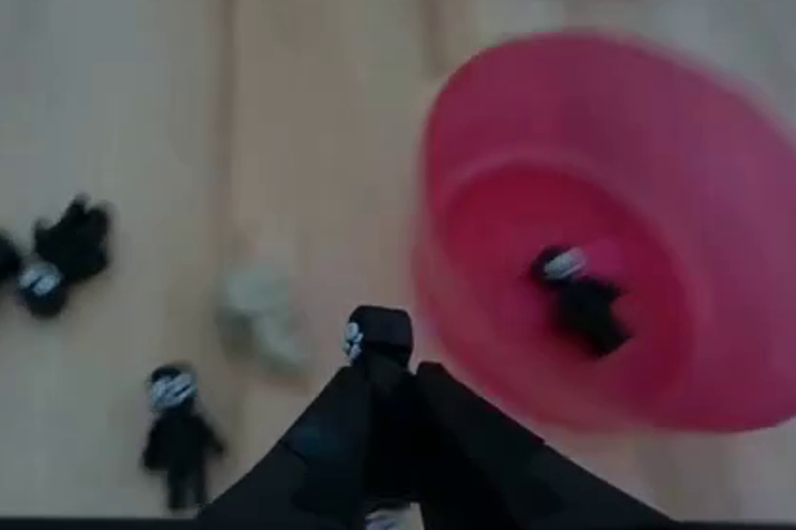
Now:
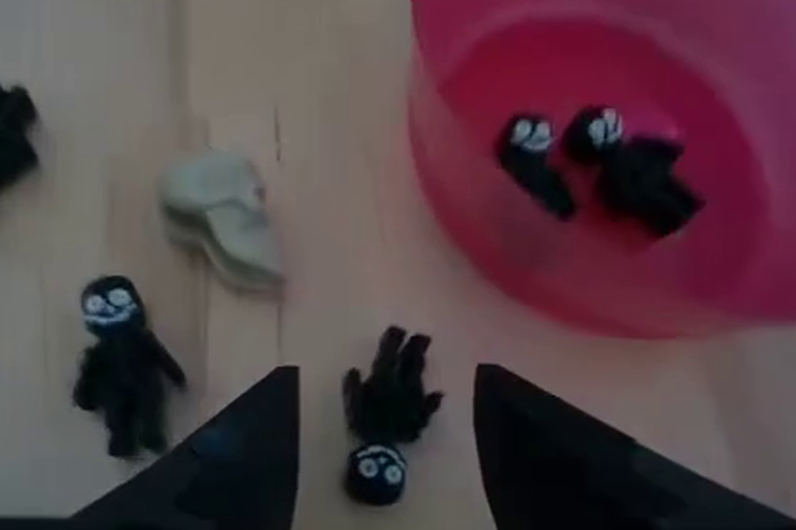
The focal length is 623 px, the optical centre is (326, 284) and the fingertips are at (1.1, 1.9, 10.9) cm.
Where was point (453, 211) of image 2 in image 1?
[442, 324]
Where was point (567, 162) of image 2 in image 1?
[532, 288]
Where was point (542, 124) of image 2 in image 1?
[513, 260]
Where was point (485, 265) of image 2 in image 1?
[465, 366]
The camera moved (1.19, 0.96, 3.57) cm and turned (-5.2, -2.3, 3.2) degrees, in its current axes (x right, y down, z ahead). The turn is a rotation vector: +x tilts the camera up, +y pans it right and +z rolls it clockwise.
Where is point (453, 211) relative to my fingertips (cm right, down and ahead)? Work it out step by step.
Match in image 1: (442, 324)
Lens distortion: small
Without the rotation = (442, 324) rotated by (5.2, 2.3, -3.2) degrees = (468, 260)
Disparity in y = 260 − 211 = 49 px
Pixels from centre = 260 − 284 = -24 px
Depth = (focal length × move down − pixels from centre × move ahead) / disparity = (623 × 0.96 − (-24) × 3.57) / 49 = (598.08 − (-85.68)) / 49 = 683.76 / 49 = 14.0 cm
Right of the camera = (x − centre x) × depth / focal length = (453 − 326) × 14.0 / 623 = 2.9 cm
Down from the camera = (y − centre y) × depth / focal length = (211 − 284) × 14.0 / 623 = -1.6 cm
From the fingertips = (right, down, depth) − fingertips = (2.9, -1.6, 14.0) − (1.1, 1.9, 10.9) = (1.8, -3.5, 3.1) cm
Between the fingers? no
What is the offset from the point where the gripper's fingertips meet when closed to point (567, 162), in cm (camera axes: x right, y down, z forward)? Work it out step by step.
Match in image 1: (532, 288)
Lens distortion: small
Without the rotation = (532, 288) rotated by (5.2, 2.3, -3.2) degrees = (559, 219)
Disparity in y = 219 − 162 = 57 px
Pixels from centre = 219 − 284 = -65 px
Depth = (focal length × move down − pixels from centre × move ahead) / disparity = (623 × 0.96 − (-65) × 3.57) / 57 = (598.08 − (-232.05)) / 57 = 830.13 / 57 = 14.6 cm
Right of the camera = (x − centre x) × depth / focal length = (567 − 326) × 14.6 / 623 = 5.6 cm
Down from the camera = (y − centre y) × depth / focal length = (162 − 284) × 14.6 / 623 = -2.9 cm
From the fingertips = (right, down, depth) − fingertips = (5.6, -2.9, 14.6) − (1.1, 1.9, 10.9) = (4.5, -4.8, 3.7) cm
Between the fingers? no
